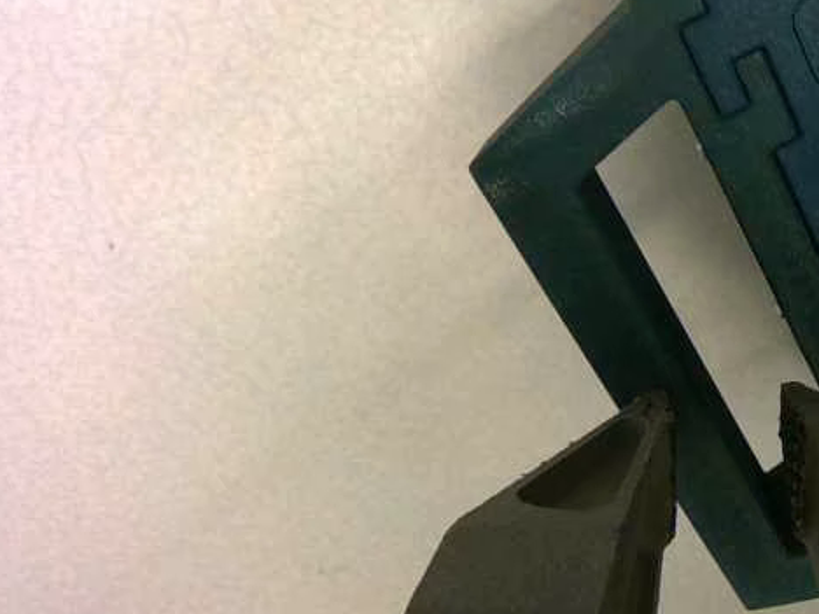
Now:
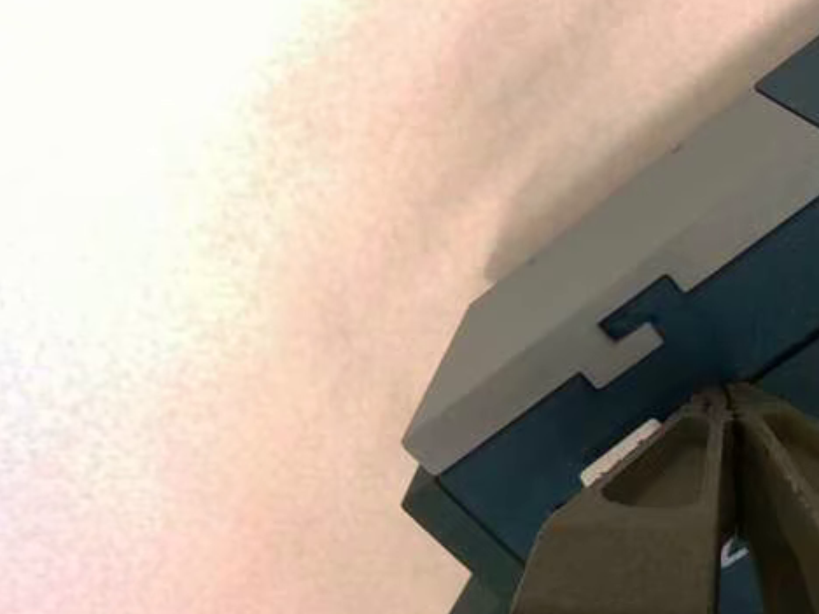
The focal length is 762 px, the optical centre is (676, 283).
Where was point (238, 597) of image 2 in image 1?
[202, 177]
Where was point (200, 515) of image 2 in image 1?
[172, 49]
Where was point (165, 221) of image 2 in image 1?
out of view
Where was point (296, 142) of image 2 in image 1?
out of view
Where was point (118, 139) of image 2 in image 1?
out of view
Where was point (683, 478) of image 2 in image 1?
on the gripper
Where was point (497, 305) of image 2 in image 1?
out of view
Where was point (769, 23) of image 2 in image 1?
out of view
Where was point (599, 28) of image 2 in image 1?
out of view
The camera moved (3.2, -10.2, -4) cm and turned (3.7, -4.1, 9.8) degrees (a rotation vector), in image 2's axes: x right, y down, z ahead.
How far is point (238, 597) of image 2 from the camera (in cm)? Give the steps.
Match in image 1: (202, 177)
Lens distortion: small
Corrected for the turn = (202, 177) rotated by (-3.7, 4.1, -9.8) degrees = (269, 304)
Disparity in y = 304 - 597 = -293 px
Pixels from centre = 304 - 283 = 21 px
Depth = (focal length × move down - pixels from centre × move ahead) / disparity = (762 × (-10.2) - 21 × (-4)) / (-293) = (-7772.4 - (-84)) / (-293) = -7688.4 / (-293) = 26.2 cm
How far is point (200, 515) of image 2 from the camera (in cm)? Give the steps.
Match in image 1: (172, 49)
Lens distortion: small
Corrected for the turn = (172, 49) rotated by (-3.7, 4.1, -9.8) degrees = (227, 190)
Disparity in y = 190 - 515 = -325 px
Pixels from centre = 190 - 283 = -93 px
Depth = (focal length × move down - pixels from centre × move ahead) / disparity = (762 × (-10.2) - (-93) × (-4)) / (-325) = (-7772.4 - 372) / (-325) = -8144.4 / (-325) = 25.1 cm
